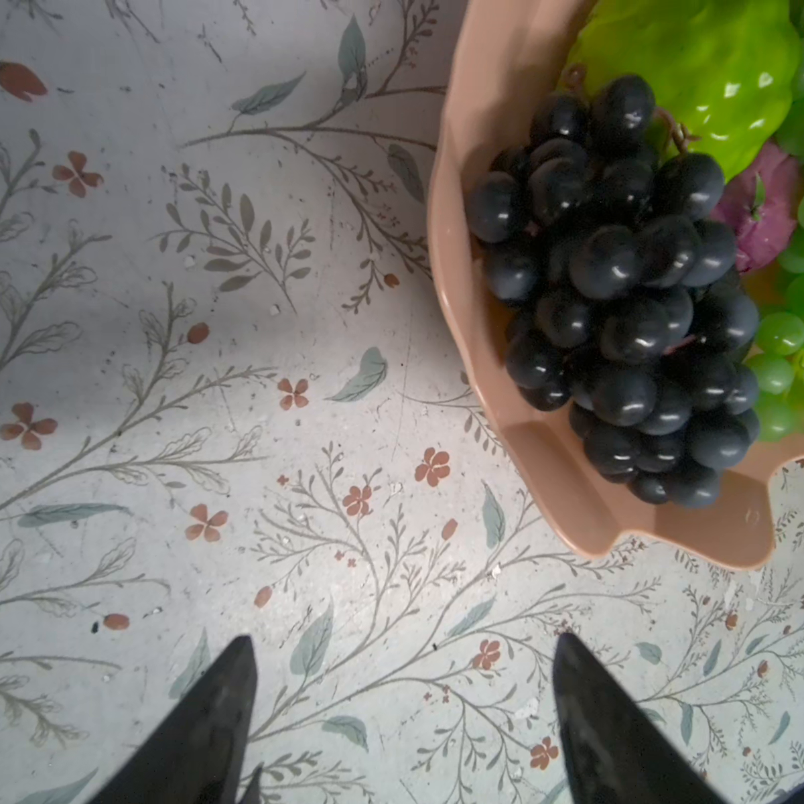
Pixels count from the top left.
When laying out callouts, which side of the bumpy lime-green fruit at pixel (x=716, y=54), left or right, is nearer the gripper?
left
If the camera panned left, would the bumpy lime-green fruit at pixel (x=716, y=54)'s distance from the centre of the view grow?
yes
